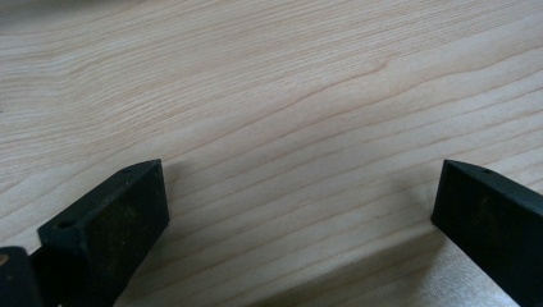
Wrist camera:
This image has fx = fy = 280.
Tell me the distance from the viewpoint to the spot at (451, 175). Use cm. 9
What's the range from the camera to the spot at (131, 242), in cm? 8
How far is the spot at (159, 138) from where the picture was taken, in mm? 139
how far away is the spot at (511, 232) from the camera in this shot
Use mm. 69
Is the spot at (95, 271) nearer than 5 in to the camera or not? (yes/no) yes
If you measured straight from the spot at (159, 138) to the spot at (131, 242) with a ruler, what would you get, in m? 0.07
